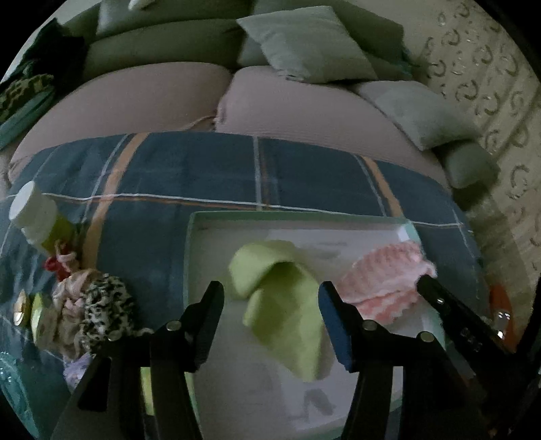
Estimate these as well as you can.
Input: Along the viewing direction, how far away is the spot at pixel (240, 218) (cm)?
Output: Roughly 20.3 centimetres from the viewpoint.
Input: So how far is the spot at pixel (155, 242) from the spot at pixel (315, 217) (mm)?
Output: I'd say 174 millimetres.
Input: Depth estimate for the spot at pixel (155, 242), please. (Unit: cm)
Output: Somewhere near 19.1 centimetres.
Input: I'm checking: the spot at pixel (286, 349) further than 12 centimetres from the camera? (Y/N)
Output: Y
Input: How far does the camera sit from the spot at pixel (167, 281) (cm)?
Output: It's about 17.7 centimetres away.
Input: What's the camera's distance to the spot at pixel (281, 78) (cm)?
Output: That's 50.0 centimetres.
